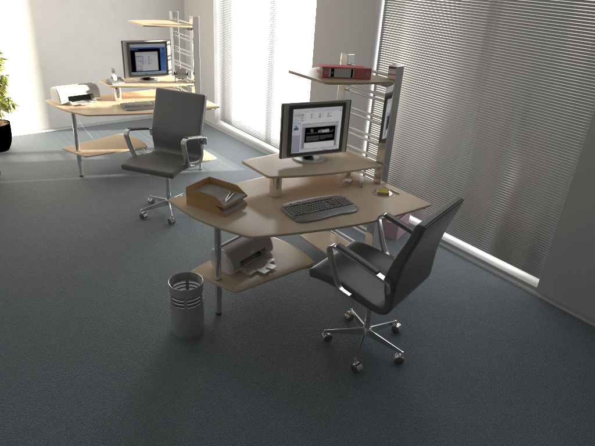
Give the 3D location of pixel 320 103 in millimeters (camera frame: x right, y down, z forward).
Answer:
(153, -798, 3442)

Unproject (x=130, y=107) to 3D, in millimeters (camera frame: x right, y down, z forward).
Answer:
(-1644, -1135, 5070)

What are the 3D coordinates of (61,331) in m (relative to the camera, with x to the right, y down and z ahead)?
(-1.47, 0.68, 3.20)

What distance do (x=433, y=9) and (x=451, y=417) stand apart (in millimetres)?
3055

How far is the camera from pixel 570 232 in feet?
11.7

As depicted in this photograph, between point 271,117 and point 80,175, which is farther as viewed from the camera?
point 271,117

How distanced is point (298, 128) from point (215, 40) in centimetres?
384

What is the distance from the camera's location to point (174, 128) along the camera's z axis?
4.59 meters

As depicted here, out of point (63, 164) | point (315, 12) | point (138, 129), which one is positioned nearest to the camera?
point (138, 129)

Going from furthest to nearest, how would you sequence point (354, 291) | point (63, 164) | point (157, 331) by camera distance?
point (63, 164)
point (157, 331)
point (354, 291)

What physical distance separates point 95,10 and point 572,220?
231 inches

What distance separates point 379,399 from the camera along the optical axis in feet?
9.37

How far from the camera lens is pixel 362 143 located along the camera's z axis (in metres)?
5.03

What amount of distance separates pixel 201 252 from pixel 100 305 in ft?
3.07

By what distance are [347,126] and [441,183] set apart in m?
1.25

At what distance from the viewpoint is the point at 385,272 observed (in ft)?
10.1

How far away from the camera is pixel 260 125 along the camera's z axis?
6408 mm

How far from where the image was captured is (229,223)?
120 inches

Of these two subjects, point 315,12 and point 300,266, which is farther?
point 315,12

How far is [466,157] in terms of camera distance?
418 centimetres

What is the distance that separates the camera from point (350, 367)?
10.1ft

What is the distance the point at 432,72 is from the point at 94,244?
3091mm

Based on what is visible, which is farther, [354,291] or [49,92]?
[49,92]
